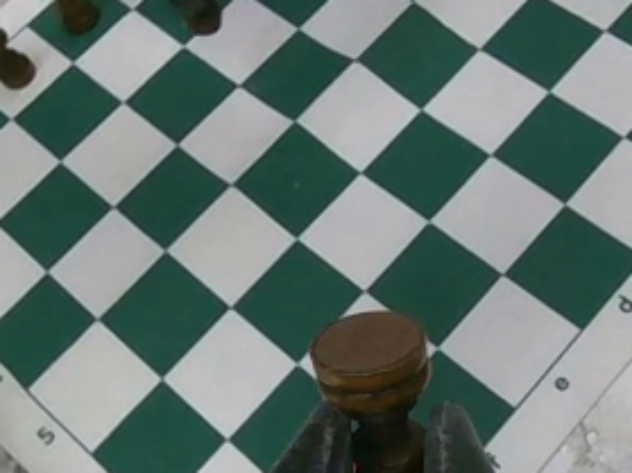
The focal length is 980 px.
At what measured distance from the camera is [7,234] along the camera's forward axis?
1.401ft

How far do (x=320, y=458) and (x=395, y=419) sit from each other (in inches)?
0.71

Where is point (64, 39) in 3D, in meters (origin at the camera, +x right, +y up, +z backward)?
(-0.112, 0.089, -0.472)

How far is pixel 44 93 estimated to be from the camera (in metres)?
0.459

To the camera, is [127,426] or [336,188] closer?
[127,426]

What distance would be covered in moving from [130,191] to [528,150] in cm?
16.5

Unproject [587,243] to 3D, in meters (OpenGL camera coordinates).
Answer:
(0.101, -0.003, -0.357)

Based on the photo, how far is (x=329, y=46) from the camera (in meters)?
0.431

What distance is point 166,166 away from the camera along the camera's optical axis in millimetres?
422

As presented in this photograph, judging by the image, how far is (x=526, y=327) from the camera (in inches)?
13.68

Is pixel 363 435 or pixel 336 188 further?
pixel 336 188

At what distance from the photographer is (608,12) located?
403 millimetres

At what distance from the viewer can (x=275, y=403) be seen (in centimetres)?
35.9

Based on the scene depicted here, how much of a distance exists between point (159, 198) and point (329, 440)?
0.301m

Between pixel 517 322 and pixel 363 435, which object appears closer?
pixel 363 435

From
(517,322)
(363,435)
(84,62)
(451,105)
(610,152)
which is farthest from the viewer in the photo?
(84,62)

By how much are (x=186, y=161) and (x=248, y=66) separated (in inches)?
2.02

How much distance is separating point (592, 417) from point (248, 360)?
128 millimetres

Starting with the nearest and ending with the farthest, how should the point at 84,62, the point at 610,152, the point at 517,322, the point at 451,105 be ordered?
the point at 517,322 < the point at 610,152 < the point at 451,105 < the point at 84,62

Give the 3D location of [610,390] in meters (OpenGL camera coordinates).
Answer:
(0.103, -0.054, -0.330)

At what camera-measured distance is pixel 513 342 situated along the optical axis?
0.346 meters

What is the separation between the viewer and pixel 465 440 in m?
0.123

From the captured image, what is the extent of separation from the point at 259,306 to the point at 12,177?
134 millimetres
